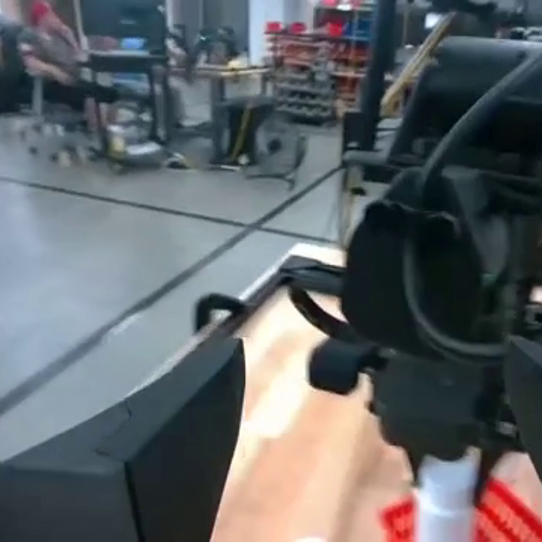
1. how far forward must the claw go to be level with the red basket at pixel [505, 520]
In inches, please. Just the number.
8.0
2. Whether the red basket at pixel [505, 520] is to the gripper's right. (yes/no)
yes
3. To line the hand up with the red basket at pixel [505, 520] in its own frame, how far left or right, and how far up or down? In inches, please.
right: 5.0, then down: 10.4
